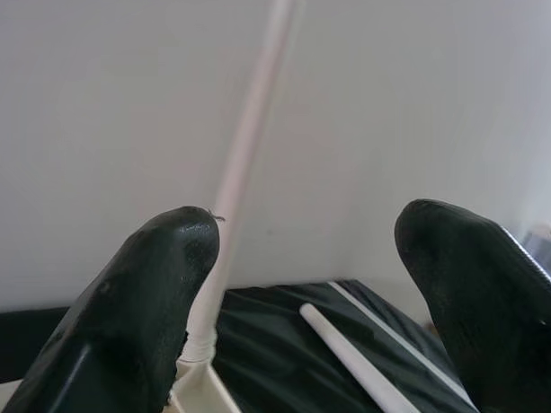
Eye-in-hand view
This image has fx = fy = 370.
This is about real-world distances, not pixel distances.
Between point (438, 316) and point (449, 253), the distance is 1.5 centimeters.
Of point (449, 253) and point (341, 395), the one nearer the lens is point (449, 253).
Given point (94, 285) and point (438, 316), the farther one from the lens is point (438, 316).
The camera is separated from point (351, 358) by 58.9 centimeters.
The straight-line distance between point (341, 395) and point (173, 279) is 54.4 centimeters.
